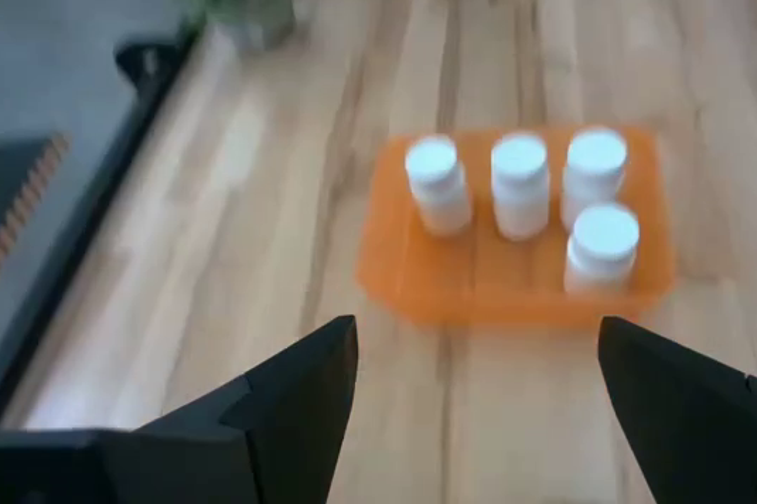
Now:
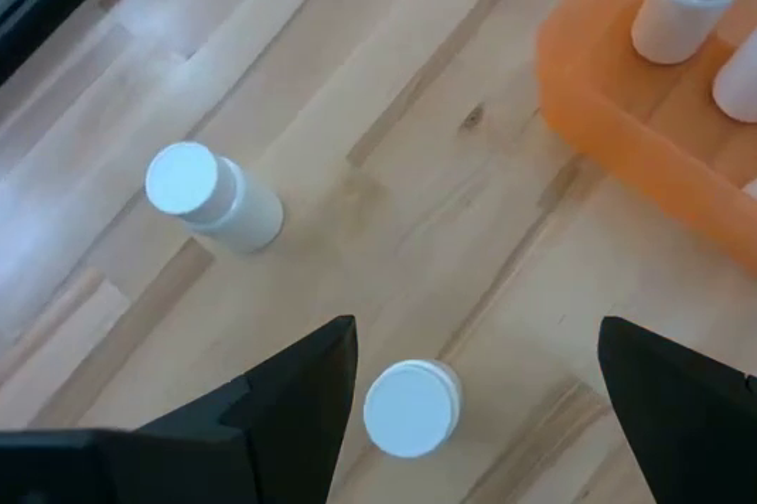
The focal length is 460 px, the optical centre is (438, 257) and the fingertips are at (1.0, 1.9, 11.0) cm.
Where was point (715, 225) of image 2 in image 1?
[563, 317]
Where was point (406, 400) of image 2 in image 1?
out of view
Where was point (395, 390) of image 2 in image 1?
out of view
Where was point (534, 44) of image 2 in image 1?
[362, 287]
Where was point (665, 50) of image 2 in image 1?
[453, 226]
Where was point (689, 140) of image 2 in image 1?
[510, 270]
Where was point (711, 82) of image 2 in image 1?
[496, 228]
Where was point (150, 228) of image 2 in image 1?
out of view
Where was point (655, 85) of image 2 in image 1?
[464, 251]
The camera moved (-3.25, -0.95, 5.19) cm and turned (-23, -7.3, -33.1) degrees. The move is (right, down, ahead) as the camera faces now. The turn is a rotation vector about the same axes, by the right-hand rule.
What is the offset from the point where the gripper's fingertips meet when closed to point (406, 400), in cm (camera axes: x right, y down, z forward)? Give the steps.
In image 1: out of view, so can't triangulate
Estimated depth ≈ 19.8 cm
Right of the camera = (x - centre x) × depth / focal length = (406 - 438) × 19.8 / 460 = -1.4 cm
Down from the camera = (y - centre y) × depth / focal length = (400 - 257) × 19.8 / 460 = 6.2 cm
Offset = (right, down, depth) - fingertips = (-1.4, 6.2, 19.8) - (1.0, 1.9, 11.0) = (-2.4, 4.3, 8.8) cm
Is that point where the fingertips would close? no
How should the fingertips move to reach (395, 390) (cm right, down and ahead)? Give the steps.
In image 1: out of view, so can't triangulate
Estimated depth ≈ 20.0 cm
Right of the camera = (x - centre x) × depth / focal length = (395 - 438) × 20.0 / 460 = -1.9 cm
Down from the camera = (y - centre y) × depth / focal length = (390 - 257) × 20.0 / 460 = 5.8 cm
Offset = (right, down, depth) - fingertips = (-1.9, 5.8, 20.0) - (1.0, 1.9, 11.0) = (-2.9, 3.9, 9.0) cm
Is that point where the fingertips would close? no
